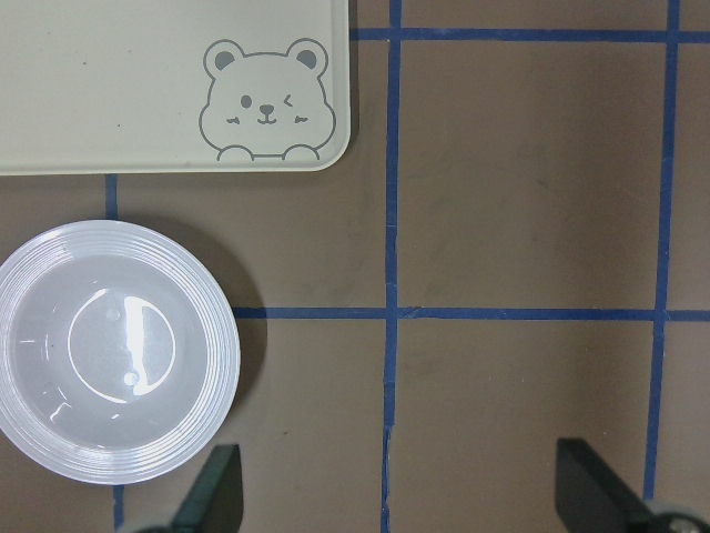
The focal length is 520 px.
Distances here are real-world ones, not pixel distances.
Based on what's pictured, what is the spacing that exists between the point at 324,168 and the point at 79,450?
32.3 cm

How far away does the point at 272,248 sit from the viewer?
0.453 meters

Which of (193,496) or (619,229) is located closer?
(193,496)

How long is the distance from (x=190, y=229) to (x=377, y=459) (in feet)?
0.873

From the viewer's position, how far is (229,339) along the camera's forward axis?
432 millimetres

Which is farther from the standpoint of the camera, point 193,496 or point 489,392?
point 489,392

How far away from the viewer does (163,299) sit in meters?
0.446

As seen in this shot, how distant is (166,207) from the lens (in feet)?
1.478

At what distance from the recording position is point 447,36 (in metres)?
0.437

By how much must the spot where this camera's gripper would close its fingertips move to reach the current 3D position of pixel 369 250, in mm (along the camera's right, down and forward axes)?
(-1, -72, 293)

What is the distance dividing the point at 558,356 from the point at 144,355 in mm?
368

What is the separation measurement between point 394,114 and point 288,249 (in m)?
0.147

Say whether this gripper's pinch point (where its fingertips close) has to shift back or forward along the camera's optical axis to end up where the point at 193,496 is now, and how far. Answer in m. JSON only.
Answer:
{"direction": "back", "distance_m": 0.043}

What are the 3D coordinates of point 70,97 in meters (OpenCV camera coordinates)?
(-0.245, -0.145, 0.439)

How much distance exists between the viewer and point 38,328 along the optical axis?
442 mm

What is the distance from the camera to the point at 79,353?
455 millimetres

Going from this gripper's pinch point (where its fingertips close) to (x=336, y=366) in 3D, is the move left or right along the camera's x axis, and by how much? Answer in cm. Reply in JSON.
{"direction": "left", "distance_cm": 3.0}

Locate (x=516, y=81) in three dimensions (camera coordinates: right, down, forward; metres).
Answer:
(0.136, -0.158, 0.440)

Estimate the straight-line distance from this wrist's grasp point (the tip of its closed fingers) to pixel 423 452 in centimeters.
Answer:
33.2

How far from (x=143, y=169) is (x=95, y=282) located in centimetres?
10.5

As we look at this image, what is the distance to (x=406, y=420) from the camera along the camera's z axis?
0.467 m

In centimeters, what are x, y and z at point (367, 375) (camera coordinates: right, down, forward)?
(0.9, 9.8, 46.3)

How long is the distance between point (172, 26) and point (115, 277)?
0.714 ft

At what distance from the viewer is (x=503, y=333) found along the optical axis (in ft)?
1.506
